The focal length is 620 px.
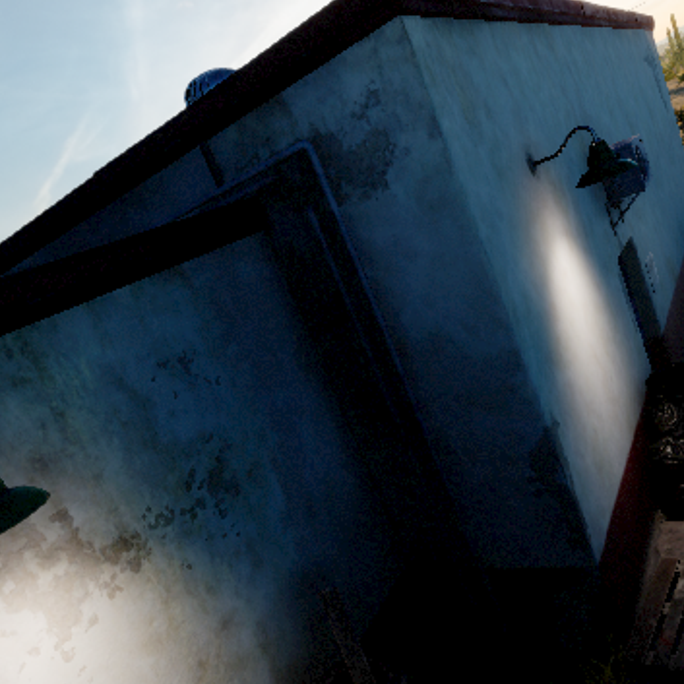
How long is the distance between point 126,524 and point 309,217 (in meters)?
2.45

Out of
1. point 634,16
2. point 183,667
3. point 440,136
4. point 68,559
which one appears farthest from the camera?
point 634,16

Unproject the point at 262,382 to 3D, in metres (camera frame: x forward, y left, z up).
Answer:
(4.53, 0.59, -0.31)

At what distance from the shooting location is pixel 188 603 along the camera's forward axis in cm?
360

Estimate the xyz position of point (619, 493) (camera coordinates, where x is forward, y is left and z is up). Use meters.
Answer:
(5.44, -2.39, -1.32)

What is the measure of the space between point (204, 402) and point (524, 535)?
2.69 metres

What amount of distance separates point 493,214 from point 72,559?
3440 mm

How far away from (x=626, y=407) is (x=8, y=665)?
18.5ft

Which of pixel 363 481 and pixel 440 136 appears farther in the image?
pixel 363 481

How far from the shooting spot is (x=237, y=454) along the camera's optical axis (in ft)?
13.7

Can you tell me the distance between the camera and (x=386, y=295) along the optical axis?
15.2 feet

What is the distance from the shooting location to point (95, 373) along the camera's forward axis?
347 centimetres

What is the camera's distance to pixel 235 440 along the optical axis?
4192mm

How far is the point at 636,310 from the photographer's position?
832 cm

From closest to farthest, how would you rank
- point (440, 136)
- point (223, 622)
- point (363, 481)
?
point (223, 622) → point (440, 136) → point (363, 481)

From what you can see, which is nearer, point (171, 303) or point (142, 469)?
point (142, 469)

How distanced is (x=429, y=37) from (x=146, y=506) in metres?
3.45

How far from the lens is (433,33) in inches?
168

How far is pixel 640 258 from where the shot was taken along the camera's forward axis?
831cm

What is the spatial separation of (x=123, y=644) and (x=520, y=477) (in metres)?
2.96

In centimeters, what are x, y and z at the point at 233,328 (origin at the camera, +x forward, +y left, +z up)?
(442, 79, 9)

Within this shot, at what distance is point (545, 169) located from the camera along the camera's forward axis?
5.69 metres

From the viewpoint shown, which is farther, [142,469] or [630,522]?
[630,522]
